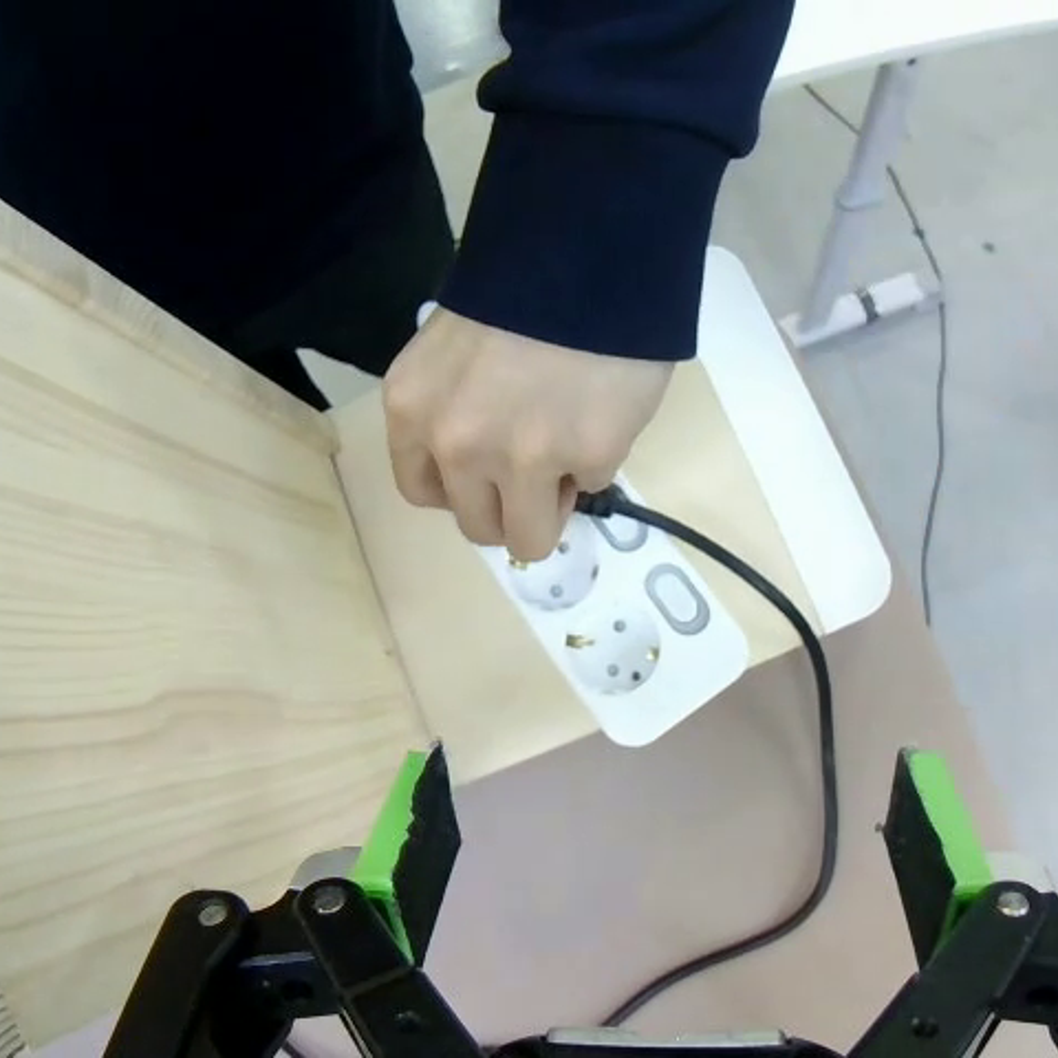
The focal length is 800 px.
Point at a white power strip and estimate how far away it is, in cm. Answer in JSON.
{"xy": [624, 616], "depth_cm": 32.1}
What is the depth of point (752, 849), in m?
0.394
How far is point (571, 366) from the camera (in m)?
0.240
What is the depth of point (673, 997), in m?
0.385
